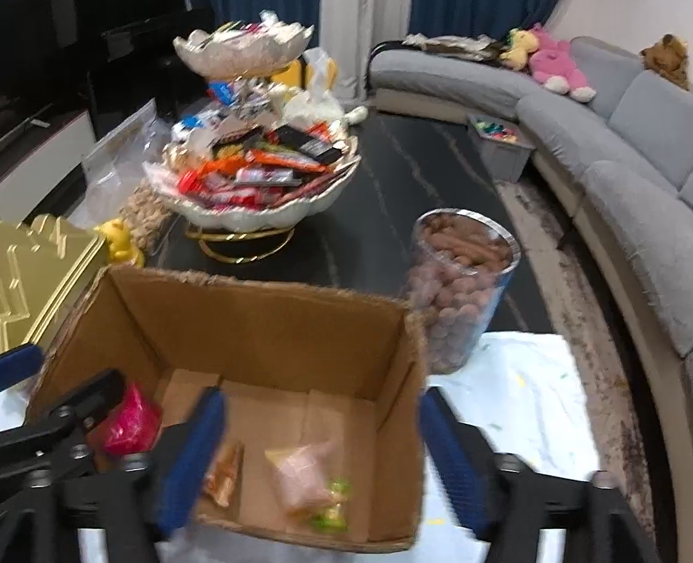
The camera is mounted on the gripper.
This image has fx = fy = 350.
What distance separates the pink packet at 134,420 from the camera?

around 23.0 centimetres

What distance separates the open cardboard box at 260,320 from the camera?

around 24.7 centimetres

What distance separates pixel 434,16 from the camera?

around 182.9 centimetres

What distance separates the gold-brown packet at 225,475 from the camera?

around 24.8 centimetres

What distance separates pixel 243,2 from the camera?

around 173.2 centimetres

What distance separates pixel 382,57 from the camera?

around 155.4 centimetres

